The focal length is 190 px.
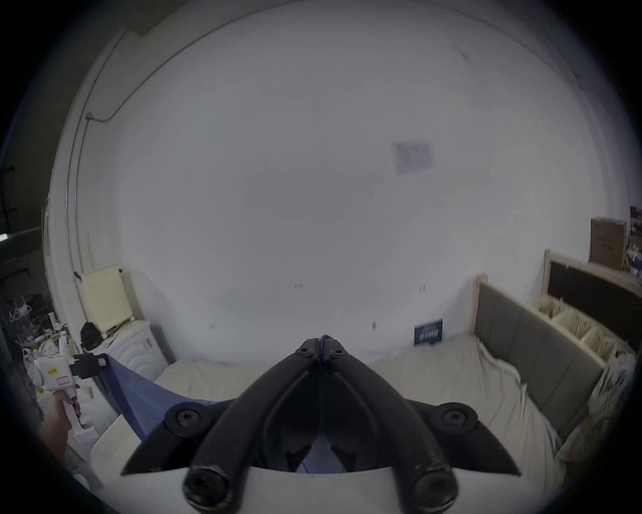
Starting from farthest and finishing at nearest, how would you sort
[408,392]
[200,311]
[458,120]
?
[200,311] → [458,120] → [408,392]

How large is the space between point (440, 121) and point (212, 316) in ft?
5.74

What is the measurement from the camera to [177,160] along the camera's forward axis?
892mm

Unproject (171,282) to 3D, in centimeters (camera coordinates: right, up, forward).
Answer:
(-102.8, -17.5, 104.1)

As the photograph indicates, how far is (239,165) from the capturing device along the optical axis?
86.8 centimetres

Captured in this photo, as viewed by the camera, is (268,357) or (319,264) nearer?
(319,264)

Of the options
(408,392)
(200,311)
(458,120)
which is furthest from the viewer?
(200,311)

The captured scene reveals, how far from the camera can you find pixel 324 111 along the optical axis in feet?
2.55

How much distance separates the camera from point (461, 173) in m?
0.76

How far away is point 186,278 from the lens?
101.8 centimetres

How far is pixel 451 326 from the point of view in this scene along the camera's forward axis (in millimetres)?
896

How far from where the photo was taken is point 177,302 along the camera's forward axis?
3.487ft

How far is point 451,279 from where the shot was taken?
0.86 m

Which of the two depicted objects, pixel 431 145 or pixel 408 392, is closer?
pixel 408 392

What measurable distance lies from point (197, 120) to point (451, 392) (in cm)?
195.8

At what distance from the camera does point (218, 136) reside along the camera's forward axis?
84.6cm

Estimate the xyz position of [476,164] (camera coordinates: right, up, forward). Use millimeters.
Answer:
(856, 509, 734)

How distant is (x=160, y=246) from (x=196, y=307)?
1.637 feet

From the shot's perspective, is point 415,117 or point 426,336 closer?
point 415,117

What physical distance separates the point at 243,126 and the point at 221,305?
1.03m

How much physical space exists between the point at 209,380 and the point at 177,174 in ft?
4.20

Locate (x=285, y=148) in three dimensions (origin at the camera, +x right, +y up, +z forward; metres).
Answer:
(-0.174, 0.538, 0.831)

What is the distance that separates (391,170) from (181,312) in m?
1.56
